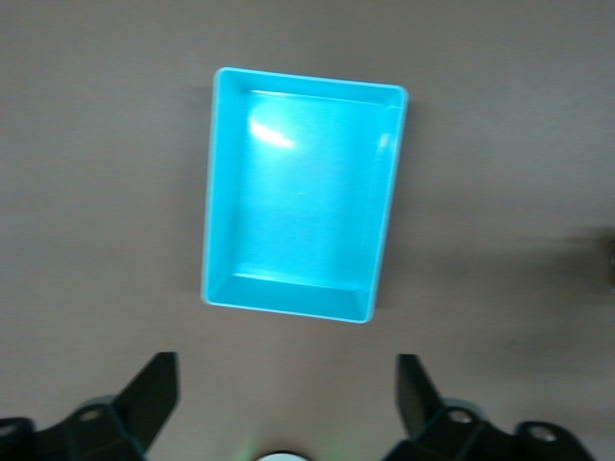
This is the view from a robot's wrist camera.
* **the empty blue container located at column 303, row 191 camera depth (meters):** 0.59
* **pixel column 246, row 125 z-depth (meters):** 0.57
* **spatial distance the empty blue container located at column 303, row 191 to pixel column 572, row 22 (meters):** 0.45
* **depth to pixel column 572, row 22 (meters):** 0.53
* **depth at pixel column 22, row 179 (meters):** 0.60
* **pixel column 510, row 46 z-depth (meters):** 0.54
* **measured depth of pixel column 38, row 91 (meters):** 0.57
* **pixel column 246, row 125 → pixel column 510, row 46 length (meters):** 0.41
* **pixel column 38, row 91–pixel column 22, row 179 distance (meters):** 0.15
